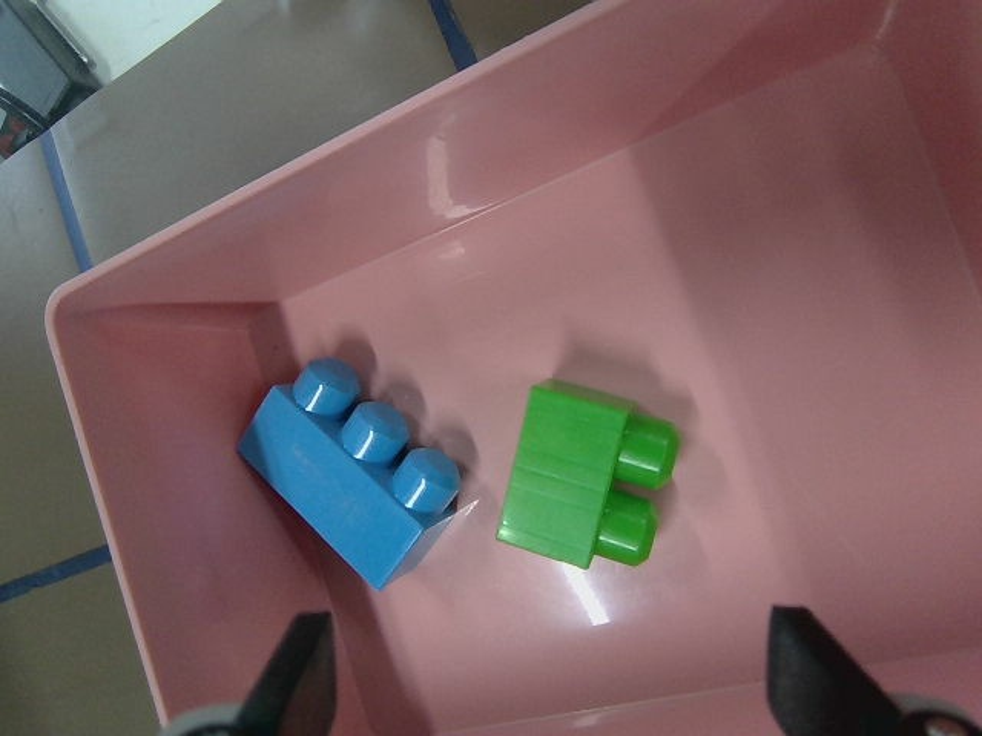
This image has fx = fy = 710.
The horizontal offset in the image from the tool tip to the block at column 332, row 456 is 8.2cm left.
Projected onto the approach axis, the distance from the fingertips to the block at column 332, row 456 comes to 15.0cm.
